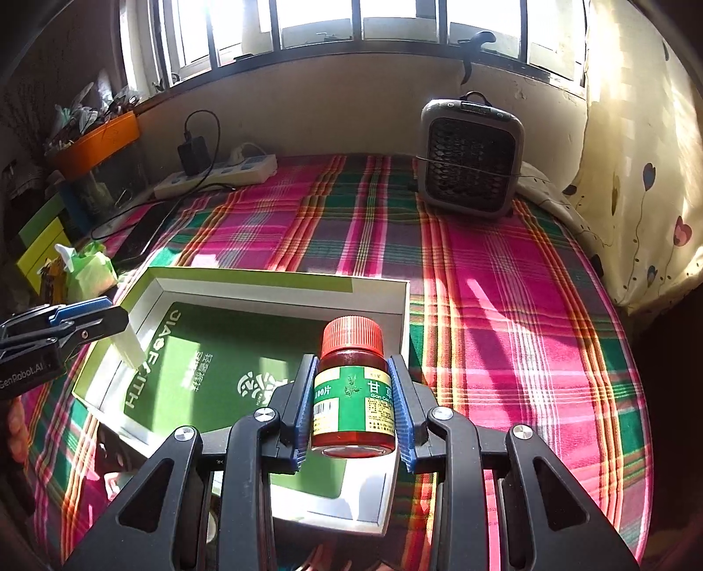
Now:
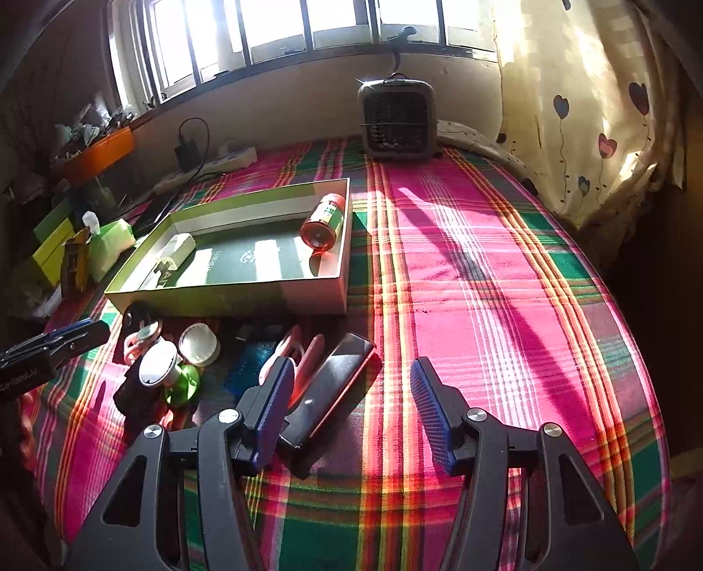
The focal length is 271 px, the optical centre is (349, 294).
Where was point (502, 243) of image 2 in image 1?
[579, 405]
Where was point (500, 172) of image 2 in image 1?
[576, 252]
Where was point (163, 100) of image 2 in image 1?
[173, 83]
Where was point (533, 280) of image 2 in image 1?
[595, 464]
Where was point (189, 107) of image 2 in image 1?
[203, 93]
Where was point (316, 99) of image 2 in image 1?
[358, 103]
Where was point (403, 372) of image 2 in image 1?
out of view
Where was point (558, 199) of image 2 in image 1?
[622, 284]
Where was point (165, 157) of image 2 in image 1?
[171, 151]
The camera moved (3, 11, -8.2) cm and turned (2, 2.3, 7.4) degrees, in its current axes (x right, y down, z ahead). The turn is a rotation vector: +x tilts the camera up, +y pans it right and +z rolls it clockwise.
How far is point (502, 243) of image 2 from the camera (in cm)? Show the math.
Match in image 1: (579, 405)
Lens distortion: too large to triangulate
Depth ≈ 21.6 cm
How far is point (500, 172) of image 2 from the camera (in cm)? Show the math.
Match in image 1: (576, 252)
Lens distortion: too large to triangulate
Depth ≈ 33.7 cm
